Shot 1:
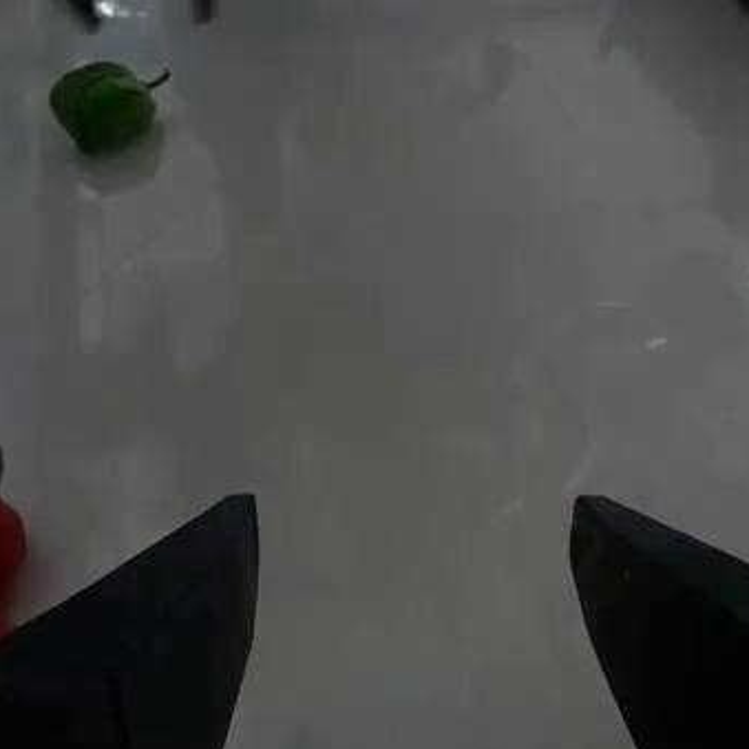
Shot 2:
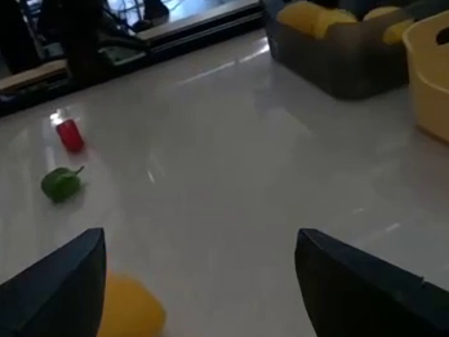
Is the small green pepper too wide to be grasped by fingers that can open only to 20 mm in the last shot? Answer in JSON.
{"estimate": true}
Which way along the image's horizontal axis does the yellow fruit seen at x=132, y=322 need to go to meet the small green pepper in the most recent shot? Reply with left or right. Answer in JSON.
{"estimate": "left"}
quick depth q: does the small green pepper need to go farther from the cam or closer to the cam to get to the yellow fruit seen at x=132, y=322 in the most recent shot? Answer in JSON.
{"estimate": "closer"}
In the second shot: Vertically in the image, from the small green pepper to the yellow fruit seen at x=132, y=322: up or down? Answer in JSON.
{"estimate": "down"}
